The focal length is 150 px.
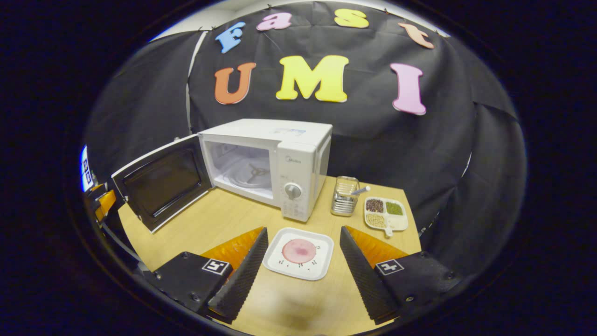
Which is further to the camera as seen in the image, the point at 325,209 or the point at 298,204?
the point at 325,209

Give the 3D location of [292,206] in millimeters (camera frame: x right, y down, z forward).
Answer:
(-22, 103, 380)

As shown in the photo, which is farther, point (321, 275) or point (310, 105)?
point (310, 105)

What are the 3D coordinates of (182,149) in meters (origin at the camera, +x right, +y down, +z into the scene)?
(-0.385, -0.084, 0.366)

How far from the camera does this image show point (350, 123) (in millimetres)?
624

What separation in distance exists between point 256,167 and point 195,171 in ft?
0.852

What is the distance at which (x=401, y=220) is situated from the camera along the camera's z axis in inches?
14.62

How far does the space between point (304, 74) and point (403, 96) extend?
1.594ft

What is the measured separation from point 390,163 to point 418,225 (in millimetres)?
570

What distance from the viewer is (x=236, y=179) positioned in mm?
525

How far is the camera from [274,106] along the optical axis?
69.0 centimetres

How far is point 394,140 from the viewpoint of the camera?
575 mm

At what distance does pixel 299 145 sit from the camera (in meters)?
0.308

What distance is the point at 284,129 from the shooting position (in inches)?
16.81

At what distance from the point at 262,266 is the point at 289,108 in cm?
73.1

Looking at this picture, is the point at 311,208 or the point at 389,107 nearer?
the point at 311,208

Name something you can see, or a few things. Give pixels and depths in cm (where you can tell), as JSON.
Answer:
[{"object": "microwave", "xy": [266, 163]}, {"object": "table", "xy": [219, 224], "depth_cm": 38.1}]

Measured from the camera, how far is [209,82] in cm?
70.5
